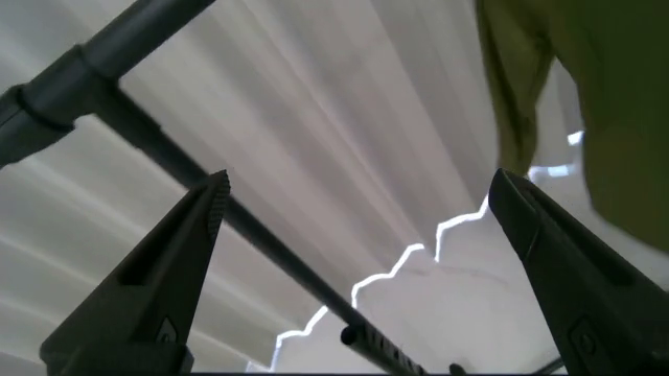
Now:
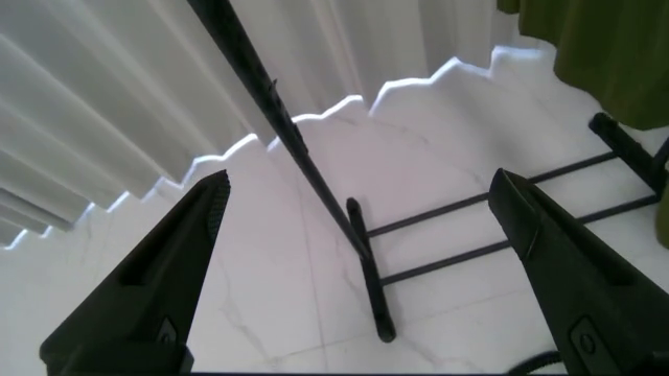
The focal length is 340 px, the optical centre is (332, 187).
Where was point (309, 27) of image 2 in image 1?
[363, 207]
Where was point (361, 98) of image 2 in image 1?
[421, 246]
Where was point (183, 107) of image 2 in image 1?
[263, 299]
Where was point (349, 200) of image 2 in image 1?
[449, 365]
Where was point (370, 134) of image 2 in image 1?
[442, 282]
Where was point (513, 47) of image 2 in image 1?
[546, 166]
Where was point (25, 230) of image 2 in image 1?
out of view
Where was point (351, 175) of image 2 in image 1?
[440, 333]
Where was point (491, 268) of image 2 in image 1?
out of view
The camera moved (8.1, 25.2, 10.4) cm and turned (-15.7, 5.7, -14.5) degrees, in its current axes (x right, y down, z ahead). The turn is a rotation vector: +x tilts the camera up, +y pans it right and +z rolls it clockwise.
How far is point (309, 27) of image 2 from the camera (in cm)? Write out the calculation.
Match in image 1: (363, 207)
Lens distortion: small
Without the rotation = (363, 207) rotated by (15.7, -5.7, 14.5) degrees = (335, 117)
Parallax in y = 117 - 27 = 90 px
Pixels from centre = 117 - 187 = -70 px
Depth = (focal length * move down - pixels from centre * move ahead) / parallax = (340 * 25.2 - (-70) * 10.4) / 90 = (8568 - (-728)) / 90 = 9296 / 90 = 103.3 cm
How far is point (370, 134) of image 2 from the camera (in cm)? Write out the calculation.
Match in image 1: (442, 282)
Lens distortion: small
Without the rotation = (442, 282) rotated by (15.7, -5.7, 14.5) degrees = (388, 205)
Parallax in y = 205 - 134 = 71 px
Pixels from centre = 205 - 187 = 18 px
Depth = (focal length * move down - pixels from centre * move ahead) / parallax = (340 * 25.2 - 18 * 10.4) / 71 = (8568 - 187.2) / 71 = 8380.8 / 71 = 118.0 cm
